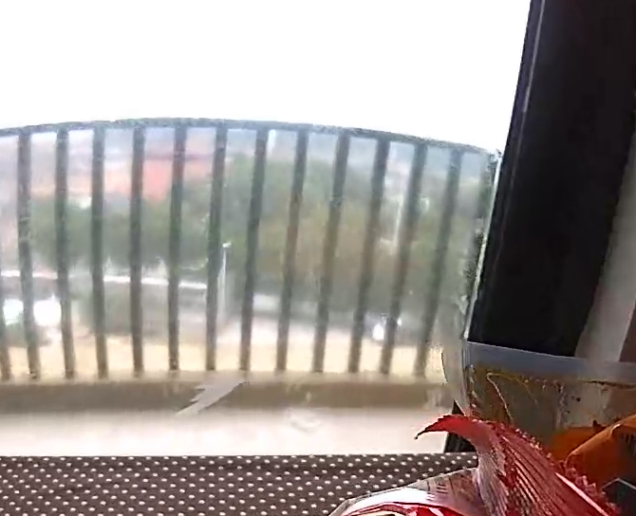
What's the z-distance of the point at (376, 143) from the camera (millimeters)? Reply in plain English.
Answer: Estimated at 672 mm.
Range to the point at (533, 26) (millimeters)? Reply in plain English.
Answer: Depth: 619 mm.
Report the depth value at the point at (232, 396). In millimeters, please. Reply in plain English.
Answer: About 735 mm.
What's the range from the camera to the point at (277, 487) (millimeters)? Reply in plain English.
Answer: Estimated at 470 mm.
